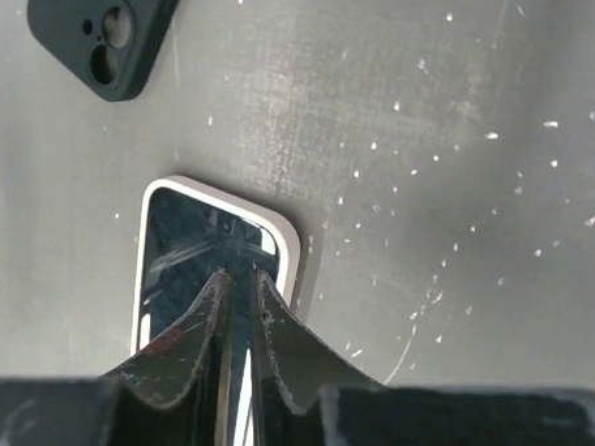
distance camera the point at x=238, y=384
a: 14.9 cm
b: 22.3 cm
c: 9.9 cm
b

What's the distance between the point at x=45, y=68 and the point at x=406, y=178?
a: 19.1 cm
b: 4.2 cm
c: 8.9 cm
a

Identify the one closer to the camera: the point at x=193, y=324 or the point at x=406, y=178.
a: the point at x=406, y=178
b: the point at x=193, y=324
b

